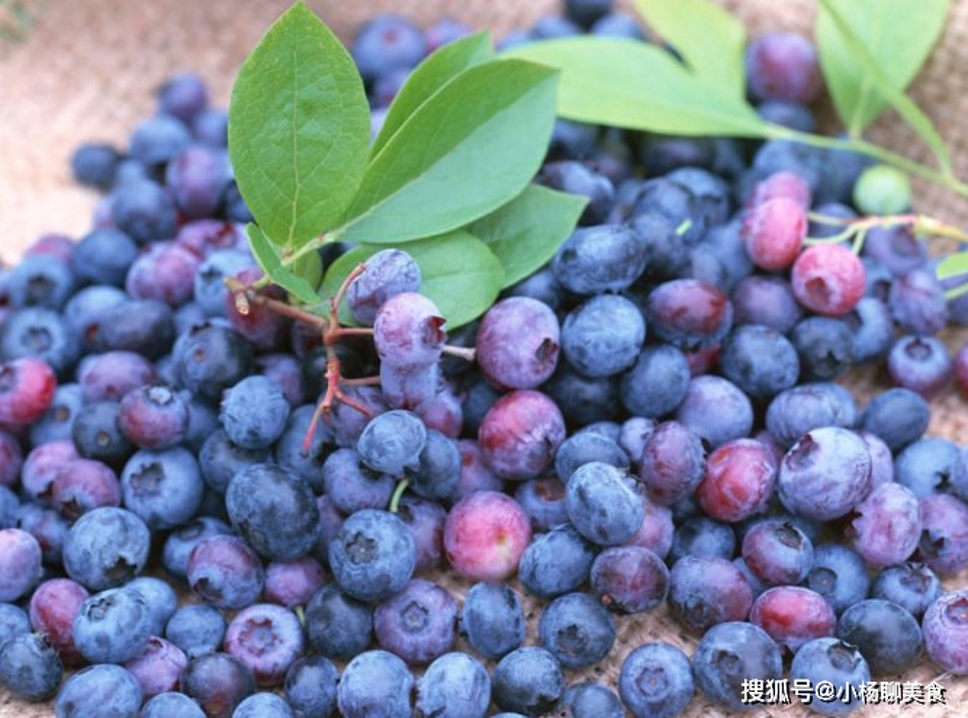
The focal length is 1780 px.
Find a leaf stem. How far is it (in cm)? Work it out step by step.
Pixel: (275, 305)
Edges: (225, 285), (328, 325)
Span in pixels = sqrt((328 - 225)^2 + (325 - 285)^2) = 110 px
True span ≈ 1.7 cm
Depth = focal length * true span / span in pixels = 1780 * 1.7 / 110 = 27.5 cm
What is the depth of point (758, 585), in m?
0.275
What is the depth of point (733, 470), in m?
0.276
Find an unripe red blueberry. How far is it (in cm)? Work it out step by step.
Pixel: (486, 535)
Edges: (472, 579), (499, 492)
Span in pixels = sqrt((499 - 472)^2 + (579 - 492)^2) = 91 px
True span ≈ 1.4 cm
Depth = focal length * true span / span in pixels = 1780 * 1.4 / 91 = 27.4 cm
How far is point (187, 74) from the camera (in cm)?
38.0
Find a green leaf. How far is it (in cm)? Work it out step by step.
Pixel: (639, 89)
Edges: (508, 51), (766, 129)
Span in pixels = sqrt((766 - 508)^2 + (129 - 51)^2) = 270 px
True span ≈ 5.1 cm
Depth = focal length * true span / span in pixels = 1780 * 5.1 / 270 = 33.6 cm
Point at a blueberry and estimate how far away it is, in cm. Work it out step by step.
Pixel: (273, 511)
Edges: (238, 473), (308, 551)
Span in pixels = sqrt((308 - 238)^2 + (551 - 473)^2) = 105 px
True span ≈ 1.6 cm
Depth = focal length * true span / span in pixels = 1780 * 1.6 / 105 = 27.1 cm
